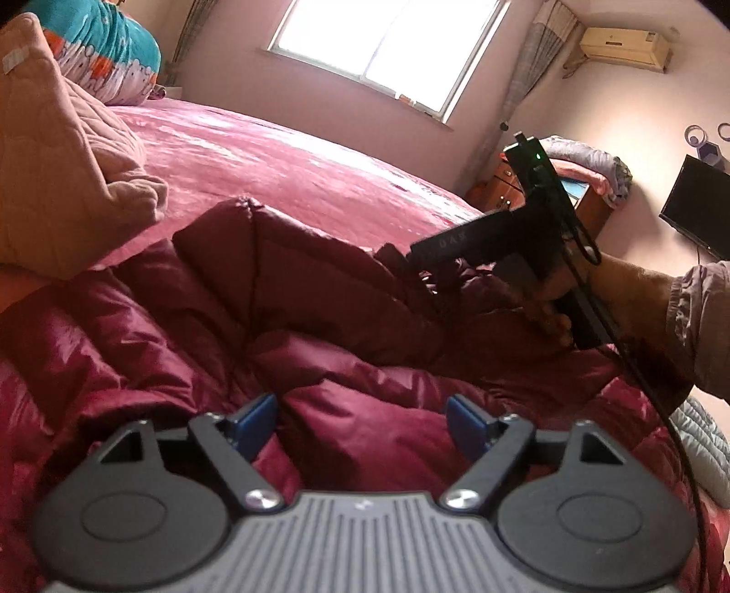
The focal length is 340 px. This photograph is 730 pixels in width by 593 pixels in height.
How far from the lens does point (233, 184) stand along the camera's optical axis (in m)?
0.40

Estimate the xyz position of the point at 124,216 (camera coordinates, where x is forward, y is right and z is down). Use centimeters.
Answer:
(15.8, -14.0, -6.2)

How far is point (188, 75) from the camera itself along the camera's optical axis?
1.55m

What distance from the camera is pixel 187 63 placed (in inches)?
59.06

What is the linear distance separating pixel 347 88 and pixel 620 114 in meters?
1.78

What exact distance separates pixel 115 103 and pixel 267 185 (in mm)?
644

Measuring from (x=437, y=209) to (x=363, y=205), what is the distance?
0.35 metres

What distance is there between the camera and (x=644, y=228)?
1263 millimetres

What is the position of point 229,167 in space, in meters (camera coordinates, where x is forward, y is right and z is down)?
(0.443, -0.199, -0.228)

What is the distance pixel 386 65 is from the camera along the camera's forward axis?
1.83 m

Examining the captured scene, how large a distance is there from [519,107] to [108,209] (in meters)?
2.64

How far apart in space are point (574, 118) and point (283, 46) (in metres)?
2.01

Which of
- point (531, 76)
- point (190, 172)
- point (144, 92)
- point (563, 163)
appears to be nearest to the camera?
point (190, 172)

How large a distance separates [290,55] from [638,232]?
7.452ft

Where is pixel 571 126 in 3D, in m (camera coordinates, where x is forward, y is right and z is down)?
(1.739, 1.422, -1.336)

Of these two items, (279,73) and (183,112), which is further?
(279,73)

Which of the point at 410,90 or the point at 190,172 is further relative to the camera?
the point at 410,90

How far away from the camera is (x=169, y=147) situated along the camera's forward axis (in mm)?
425

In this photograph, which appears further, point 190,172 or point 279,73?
point 279,73

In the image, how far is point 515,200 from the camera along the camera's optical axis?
6.128 feet

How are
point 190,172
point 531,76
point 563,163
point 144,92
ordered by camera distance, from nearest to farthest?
point 190,172 < point 144,92 < point 563,163 < point 531,76

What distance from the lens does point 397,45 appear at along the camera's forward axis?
173.9 centimetres

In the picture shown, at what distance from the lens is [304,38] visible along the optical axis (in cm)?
163.3
